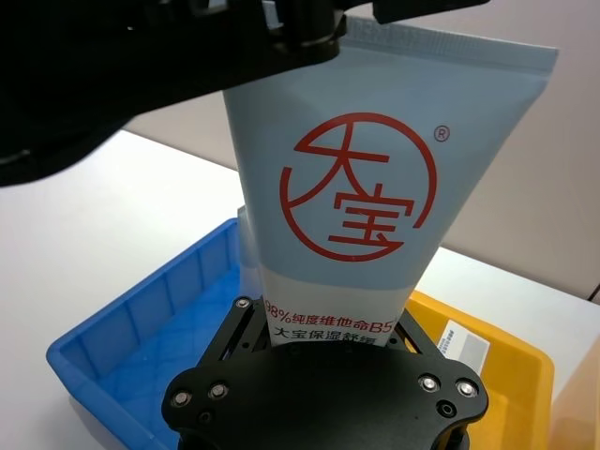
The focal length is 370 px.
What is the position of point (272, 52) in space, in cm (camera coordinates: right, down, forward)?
(-0.5, -2.9, 6.2)

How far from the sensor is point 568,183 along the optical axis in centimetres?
41.5

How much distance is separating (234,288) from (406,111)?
401 mm

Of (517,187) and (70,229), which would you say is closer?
(517,187)

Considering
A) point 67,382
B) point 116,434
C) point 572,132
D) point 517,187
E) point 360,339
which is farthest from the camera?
point 517,187

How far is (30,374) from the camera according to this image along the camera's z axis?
347 millimetres

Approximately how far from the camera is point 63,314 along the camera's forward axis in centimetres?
40.3

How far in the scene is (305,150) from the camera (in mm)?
80

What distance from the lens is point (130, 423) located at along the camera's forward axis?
0.258m

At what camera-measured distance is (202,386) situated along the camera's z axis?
0.352ft

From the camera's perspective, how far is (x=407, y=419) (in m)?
0.097

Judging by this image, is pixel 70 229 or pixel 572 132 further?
pixel 70 229

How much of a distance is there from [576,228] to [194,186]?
1.803 feet

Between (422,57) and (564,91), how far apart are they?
15.91 inches

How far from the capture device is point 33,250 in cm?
47.5

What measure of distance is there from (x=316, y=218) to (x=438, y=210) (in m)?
0.029

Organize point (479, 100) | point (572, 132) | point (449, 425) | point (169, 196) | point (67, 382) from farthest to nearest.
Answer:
1. point (169, 196)
2. point (572, 132)
3. point (67, 382)
4. point (449, 425)
5. point (479, 100)

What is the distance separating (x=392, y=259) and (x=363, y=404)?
0.135 ft

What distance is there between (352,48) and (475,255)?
1.703 ft

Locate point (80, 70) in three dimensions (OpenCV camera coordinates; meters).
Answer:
(-0.032, -0.022, 0.052)

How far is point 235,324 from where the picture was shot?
0.460ft

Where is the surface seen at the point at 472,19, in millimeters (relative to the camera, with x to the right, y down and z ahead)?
(178, -214, 380)
